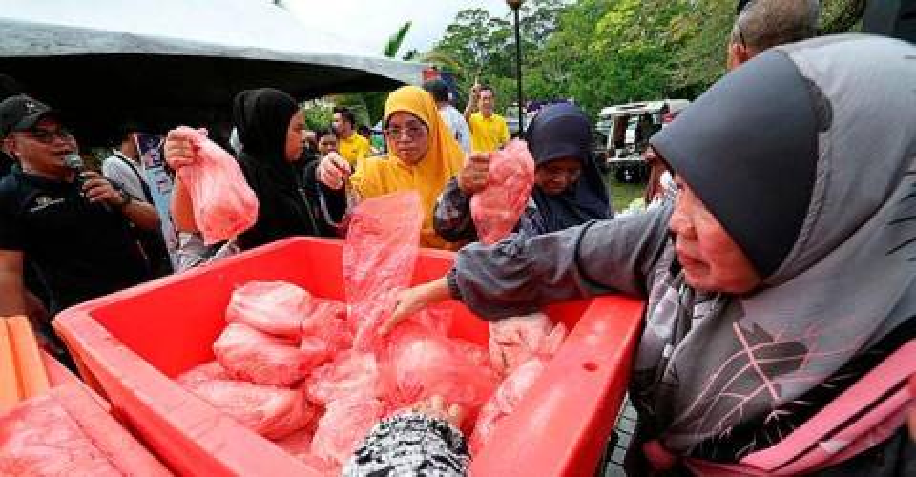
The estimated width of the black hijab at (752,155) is 1 foot.
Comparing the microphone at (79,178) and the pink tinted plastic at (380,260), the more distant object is the microphone.
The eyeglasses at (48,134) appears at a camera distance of 6 feet.
